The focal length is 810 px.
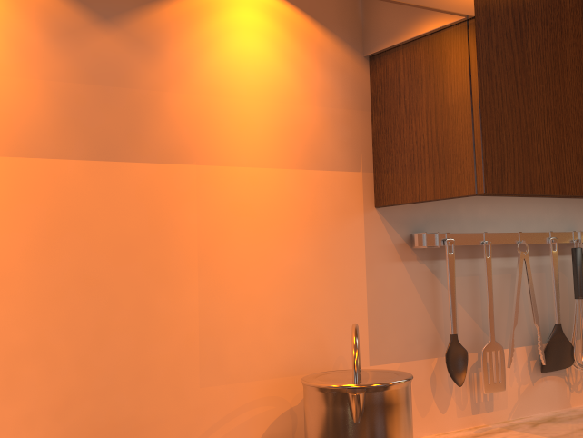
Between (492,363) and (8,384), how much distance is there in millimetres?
945

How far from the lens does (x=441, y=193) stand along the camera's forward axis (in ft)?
4.67

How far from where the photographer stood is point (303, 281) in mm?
1497

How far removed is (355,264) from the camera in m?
1.56

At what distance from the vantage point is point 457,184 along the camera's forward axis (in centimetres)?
139

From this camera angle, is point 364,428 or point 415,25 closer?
point 364,428

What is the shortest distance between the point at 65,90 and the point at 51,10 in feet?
0.42

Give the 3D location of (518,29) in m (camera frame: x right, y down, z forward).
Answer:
(0.41, -0.34, 1.40)

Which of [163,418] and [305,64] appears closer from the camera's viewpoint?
[163,418]

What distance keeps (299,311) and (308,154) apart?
0.29 metres

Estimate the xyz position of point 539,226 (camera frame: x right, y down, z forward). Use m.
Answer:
(0.58, 0.02, 1.84)

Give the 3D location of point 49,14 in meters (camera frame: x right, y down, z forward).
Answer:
(-0.38, -0.32, 1.28)

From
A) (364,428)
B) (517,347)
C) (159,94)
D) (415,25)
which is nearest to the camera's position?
(364,428)

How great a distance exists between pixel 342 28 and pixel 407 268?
50 centimetres

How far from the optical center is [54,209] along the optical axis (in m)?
1.27

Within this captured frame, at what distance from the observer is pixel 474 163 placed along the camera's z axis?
4.43 feet

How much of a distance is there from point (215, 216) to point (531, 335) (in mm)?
819

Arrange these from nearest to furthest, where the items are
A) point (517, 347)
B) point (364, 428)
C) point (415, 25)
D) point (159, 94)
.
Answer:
point (364, 428), point (159, 94), point (415, 25), point (517, 347)

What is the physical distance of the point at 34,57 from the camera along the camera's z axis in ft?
4.17

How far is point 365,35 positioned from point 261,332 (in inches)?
24.4

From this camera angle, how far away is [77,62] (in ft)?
4.28

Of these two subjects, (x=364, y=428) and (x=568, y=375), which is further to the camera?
(x=568, y=375)

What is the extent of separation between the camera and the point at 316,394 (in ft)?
4.28
